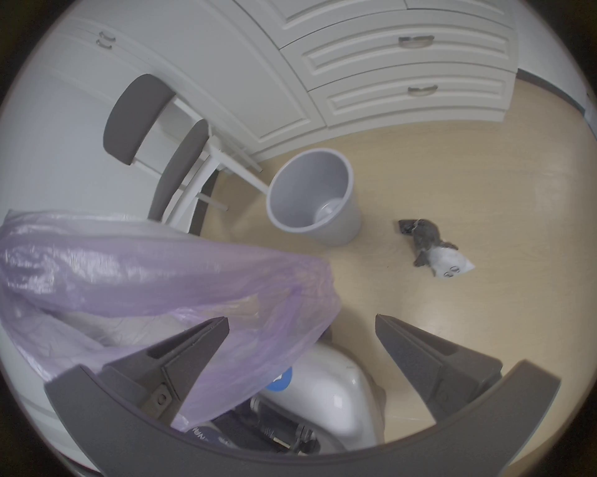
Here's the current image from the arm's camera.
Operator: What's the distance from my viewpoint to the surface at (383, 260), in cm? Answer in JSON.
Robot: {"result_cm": 44.5}
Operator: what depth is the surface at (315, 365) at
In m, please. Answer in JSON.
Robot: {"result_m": 0.238}
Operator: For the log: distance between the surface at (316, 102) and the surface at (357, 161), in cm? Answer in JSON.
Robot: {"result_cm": 28.3}
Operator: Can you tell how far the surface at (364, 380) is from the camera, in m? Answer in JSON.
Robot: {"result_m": 0.217}
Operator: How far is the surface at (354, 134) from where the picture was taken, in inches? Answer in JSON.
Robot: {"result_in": 24.5}
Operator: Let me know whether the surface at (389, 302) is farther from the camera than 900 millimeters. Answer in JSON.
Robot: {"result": false}
